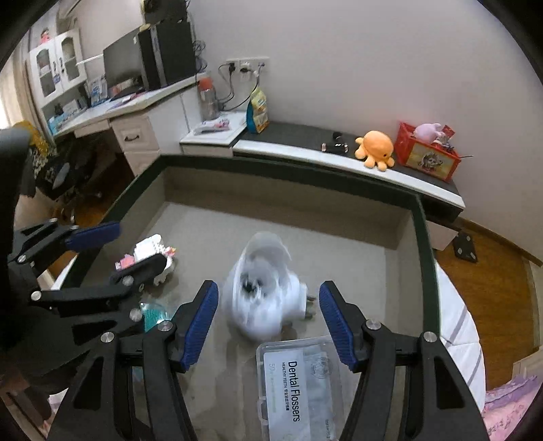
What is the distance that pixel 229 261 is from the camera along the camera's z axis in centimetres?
18.3

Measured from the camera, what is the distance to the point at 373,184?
16.8 cm

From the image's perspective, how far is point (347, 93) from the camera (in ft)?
2.73

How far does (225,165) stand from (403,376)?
0.23 meters

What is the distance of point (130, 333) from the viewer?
76mm

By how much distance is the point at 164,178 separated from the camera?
0.22 metres

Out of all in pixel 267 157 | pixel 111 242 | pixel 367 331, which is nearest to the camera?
pixel 367 331

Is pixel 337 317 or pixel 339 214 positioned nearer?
pixel 337 317

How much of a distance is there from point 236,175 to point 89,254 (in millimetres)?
165

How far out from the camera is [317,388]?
0.09 m

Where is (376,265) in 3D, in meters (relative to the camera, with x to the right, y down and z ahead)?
(0.101, 0.030, 0.174)

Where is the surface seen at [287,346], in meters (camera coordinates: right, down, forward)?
(0.012, 0.067, 0.111)

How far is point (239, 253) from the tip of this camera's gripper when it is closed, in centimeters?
6.7

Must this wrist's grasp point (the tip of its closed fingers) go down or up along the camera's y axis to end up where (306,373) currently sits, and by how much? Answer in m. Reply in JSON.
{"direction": "down", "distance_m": 0.043}

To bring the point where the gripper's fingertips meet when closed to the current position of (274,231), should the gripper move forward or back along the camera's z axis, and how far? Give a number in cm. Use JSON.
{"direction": "forward", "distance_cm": 7.2}

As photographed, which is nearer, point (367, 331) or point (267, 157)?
point (367, 331)

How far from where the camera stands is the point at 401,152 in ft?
2.69

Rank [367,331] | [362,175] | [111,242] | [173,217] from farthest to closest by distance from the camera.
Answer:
[362,175] > [173,217] > [111,242] > [367,331]

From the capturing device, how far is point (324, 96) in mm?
887

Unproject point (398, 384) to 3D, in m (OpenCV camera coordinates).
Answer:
(0.086, 0.100, 0.090)

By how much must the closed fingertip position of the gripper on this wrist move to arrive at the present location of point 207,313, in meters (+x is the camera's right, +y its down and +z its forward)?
(-0.030, 0.002, -0.036)

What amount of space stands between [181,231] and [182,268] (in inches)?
1.74

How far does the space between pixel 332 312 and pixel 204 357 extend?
0.342 ft

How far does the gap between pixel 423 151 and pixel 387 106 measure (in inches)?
11.82

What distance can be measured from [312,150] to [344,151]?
144 mm

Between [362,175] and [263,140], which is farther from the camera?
[263,140]

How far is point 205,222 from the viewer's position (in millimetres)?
212
